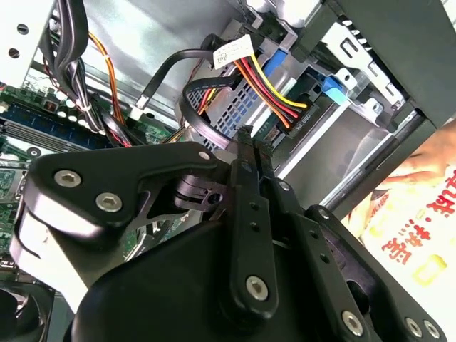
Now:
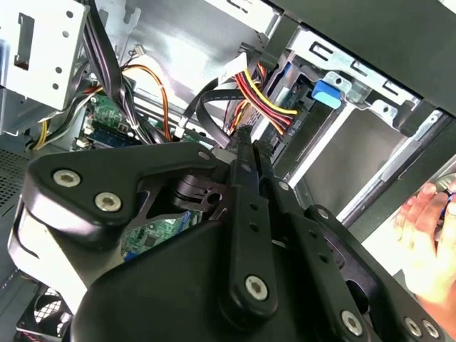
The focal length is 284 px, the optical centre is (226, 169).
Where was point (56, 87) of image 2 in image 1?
[15, 55]
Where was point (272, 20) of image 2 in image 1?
[314, 8]
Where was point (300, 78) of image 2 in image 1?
[306, 70]
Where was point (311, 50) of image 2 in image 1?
[341, 46]
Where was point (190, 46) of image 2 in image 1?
[142, 11]
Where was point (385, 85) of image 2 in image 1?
[387, 86]
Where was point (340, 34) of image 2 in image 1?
[372, 34]
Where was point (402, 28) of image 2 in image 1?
[417, 36]
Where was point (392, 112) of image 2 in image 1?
[379, 110]
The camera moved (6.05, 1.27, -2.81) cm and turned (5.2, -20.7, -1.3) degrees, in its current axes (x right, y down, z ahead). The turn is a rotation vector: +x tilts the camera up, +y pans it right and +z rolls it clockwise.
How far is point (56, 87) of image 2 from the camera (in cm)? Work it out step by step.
Match in image 1: (15, 55)
Lens distortion: small
Without the rotation = (15, 55) rotated by (-5.2, 20.7, 1.3) degrees = (150, 97)
Disparity in x = 150 - 56 = 94 px
Pixels from centre = 150 - 226 = -76 px
Depth = (focal length * move right - pixels from centre * move ahead) / disparity = (284 * 6.05 - (-76) * (-2.81)) / 94 = (1718.2 - 213.56) / 94 = 1504.64 / 94 = 16.0 cm
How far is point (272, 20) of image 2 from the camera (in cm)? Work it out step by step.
Match in image 1: (314, 8)
Lens distortion: small
Without the rotation = (314, 8) rotated by (-5.2, 20.7, 1.3) degrees = (443, 16)
Disparity in x = 443 - 272 = 171 px
Pixels from centre = 443 - 226 = 217 px
Depth = (focal length * move right - pixels from centre * move ahead) / disparity = (284 * 6.05 - 217 * (-2.81)) / 171 = (1718.2 - (-609.77)) / 171 = 2327.97 / 171 = 13.6 cm
